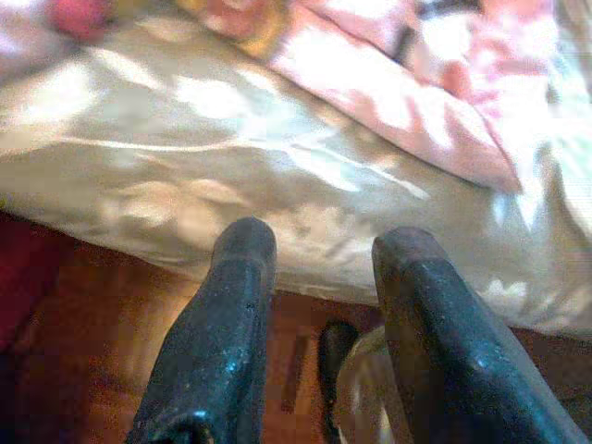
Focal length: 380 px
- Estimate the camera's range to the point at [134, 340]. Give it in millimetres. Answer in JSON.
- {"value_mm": 636}
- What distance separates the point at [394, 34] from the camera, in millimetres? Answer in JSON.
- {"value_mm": 226}
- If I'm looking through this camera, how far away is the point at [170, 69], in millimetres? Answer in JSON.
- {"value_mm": 234}
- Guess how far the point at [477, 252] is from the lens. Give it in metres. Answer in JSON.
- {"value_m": 0.249}
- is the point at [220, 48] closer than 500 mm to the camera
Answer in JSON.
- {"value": true}
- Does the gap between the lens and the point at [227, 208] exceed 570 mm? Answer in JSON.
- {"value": false}
